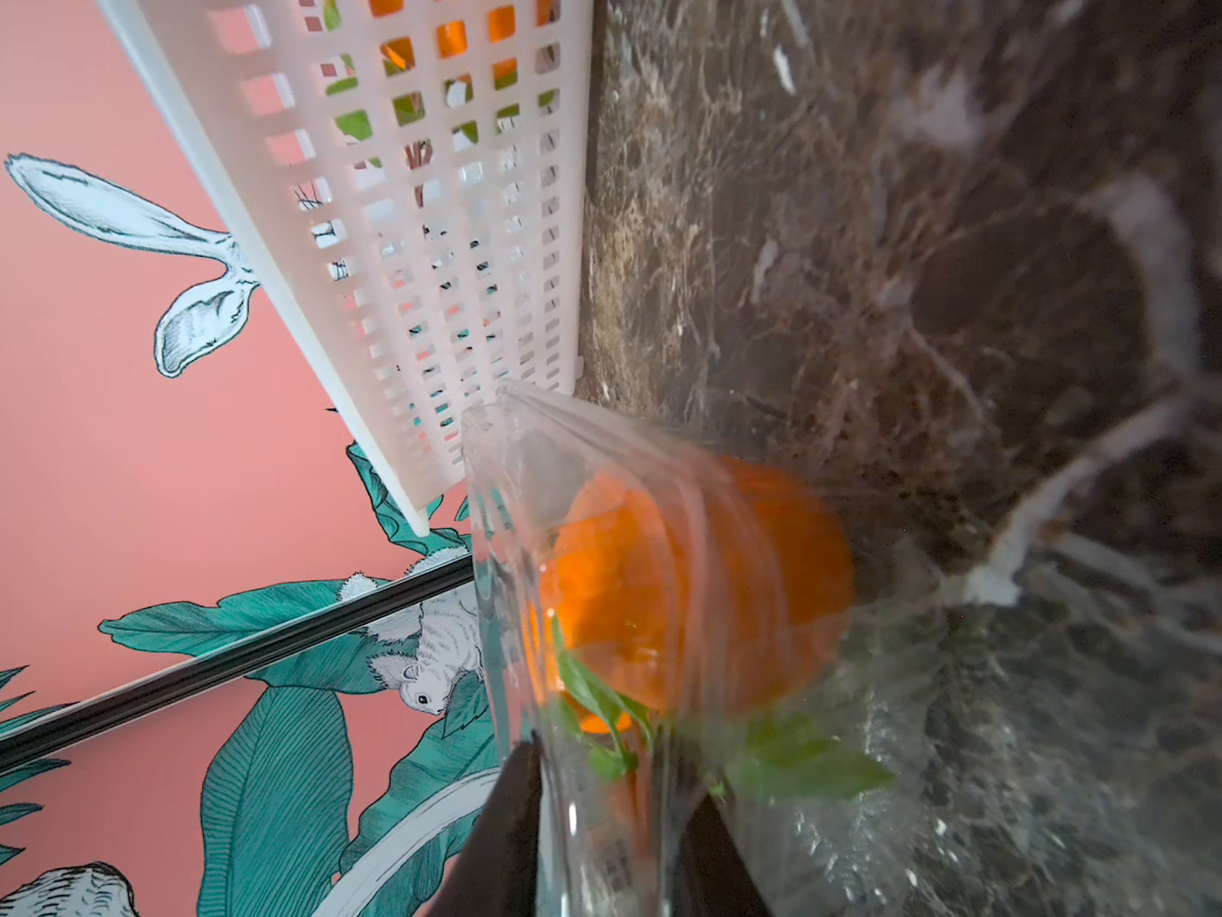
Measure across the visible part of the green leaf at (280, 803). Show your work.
Real size ≈ 19.6 cm
Edges: (201, 800), (348, 806)
Size in pixels = √((348 − 201)² + (806 − 800)²) = 147 px
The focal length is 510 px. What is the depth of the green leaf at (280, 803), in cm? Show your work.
Depth = focal length × real size / size in pixels = 510 × 19.6 / 147 = 68.0 cm
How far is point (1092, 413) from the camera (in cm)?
6.9
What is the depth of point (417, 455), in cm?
20.7
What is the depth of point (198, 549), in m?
0.60
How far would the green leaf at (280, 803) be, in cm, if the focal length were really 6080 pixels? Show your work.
Depth = focal length × real size / size in pixels = 6080 × 19.6 / 147 = 810.7 cm
